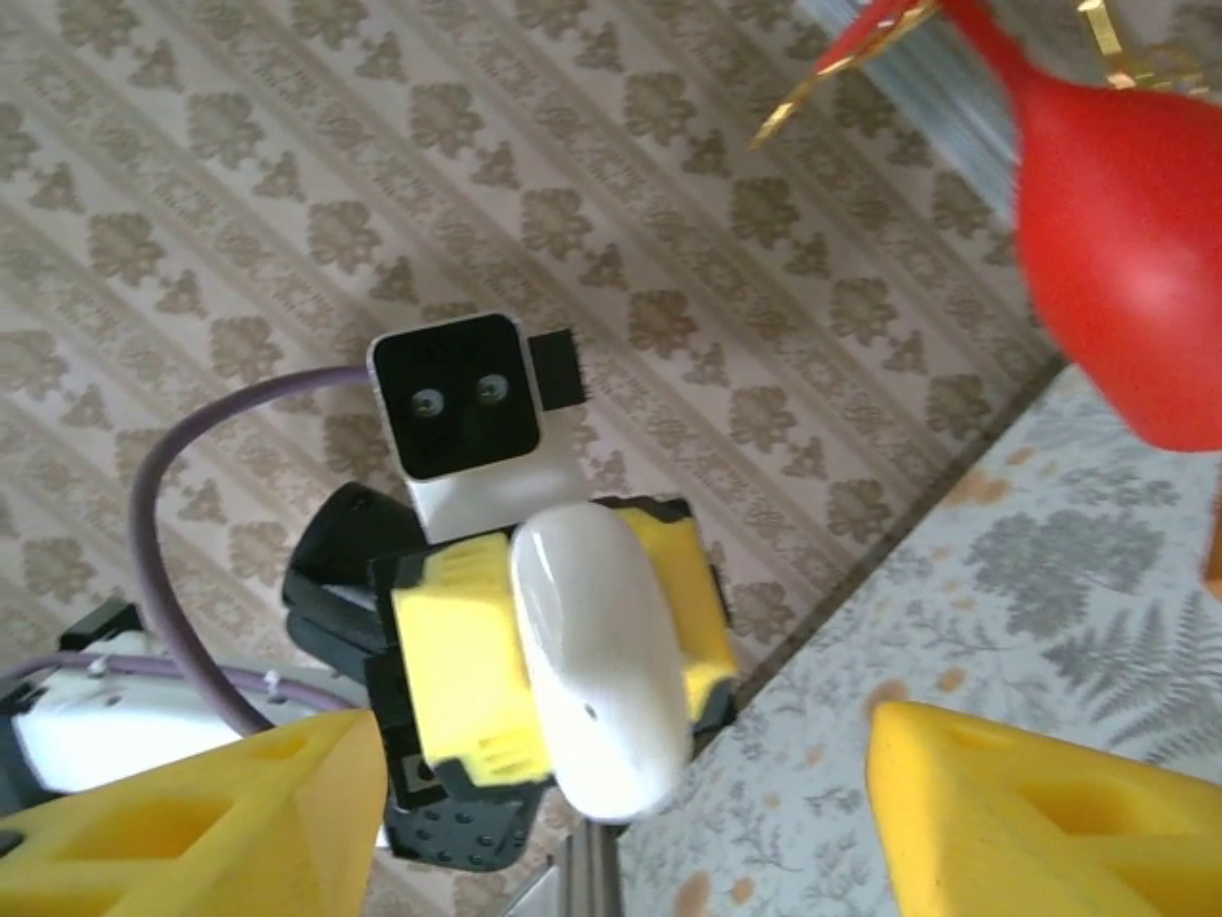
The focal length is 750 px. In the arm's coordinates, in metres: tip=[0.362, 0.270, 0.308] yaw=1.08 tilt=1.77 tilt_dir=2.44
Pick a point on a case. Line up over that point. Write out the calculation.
Case: at (602, 660)
Spot straight below the gripper: below the image
Offset right in the image ≈ 0.003 m
Offset up in the image ≈ 0.009 m
Image right, in the arm's axes = (cos(yaw), sin(yaw)) = (cos(1.08), sin(1.08)) = (0.471, 0.882)
Image up, in the arm's axes = (-sin(yaw), cos(yaw)) = (-0.882, 0.471)
Move = offset right × image right + offset up × image up = 0.003 × (0.471, 0.882) + 0.009 × (-0.882, 0.471) = (-0.007, 0.007) m
Target = tip + move = (0.362, 0.270) + (-0.007, 0.007) = (0.355, 0.277) m
Distance to move = √((-0.007)² + 0.007²) = 0.010 m
Already lined up (within 0.02 m)? 0.010 < 0.02, so yes
